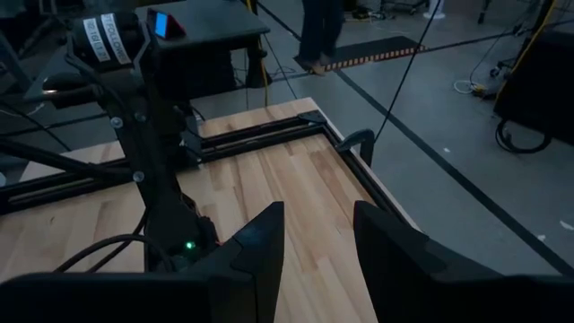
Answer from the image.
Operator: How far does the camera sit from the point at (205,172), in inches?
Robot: 26.1
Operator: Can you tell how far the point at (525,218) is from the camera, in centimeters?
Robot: 152.0
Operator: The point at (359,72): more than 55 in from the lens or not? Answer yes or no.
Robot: yes
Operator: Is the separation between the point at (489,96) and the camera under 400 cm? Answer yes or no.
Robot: yes
